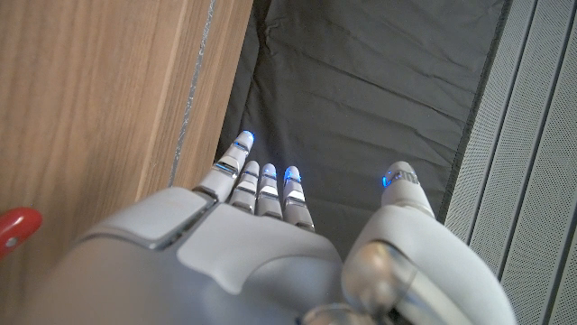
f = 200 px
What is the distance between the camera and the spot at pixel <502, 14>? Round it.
about 28 inches
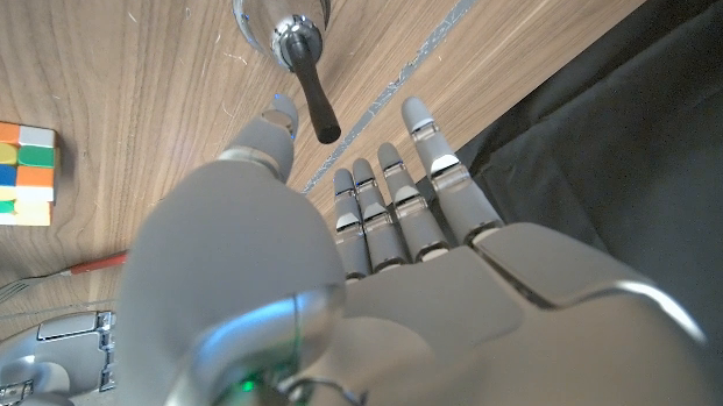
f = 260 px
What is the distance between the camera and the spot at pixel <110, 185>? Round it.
about 11 inches
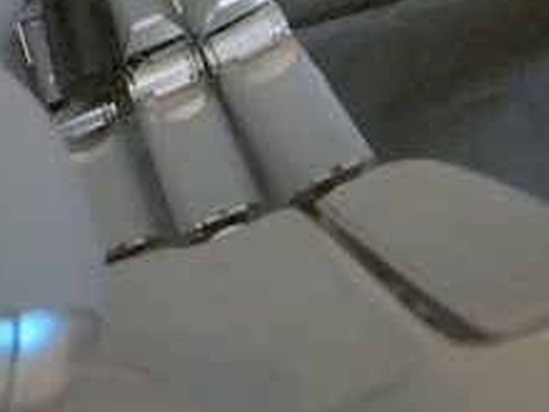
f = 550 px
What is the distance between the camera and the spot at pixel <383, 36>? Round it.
about 22 inches
